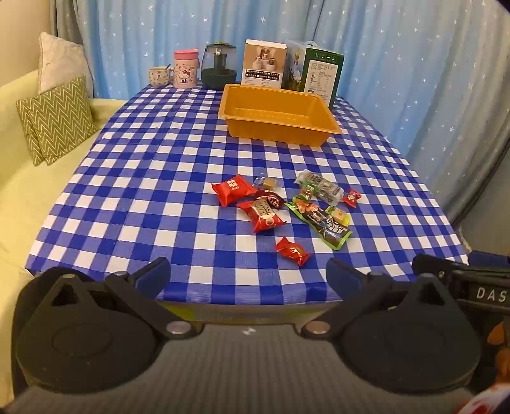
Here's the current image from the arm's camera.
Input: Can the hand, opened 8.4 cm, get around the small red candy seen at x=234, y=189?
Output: yes
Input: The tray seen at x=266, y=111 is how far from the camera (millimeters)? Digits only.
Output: 634
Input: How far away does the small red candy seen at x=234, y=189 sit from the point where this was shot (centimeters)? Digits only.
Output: 37
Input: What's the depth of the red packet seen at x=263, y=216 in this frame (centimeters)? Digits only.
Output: 33
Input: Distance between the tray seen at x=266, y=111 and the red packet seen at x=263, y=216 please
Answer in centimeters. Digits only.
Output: 41
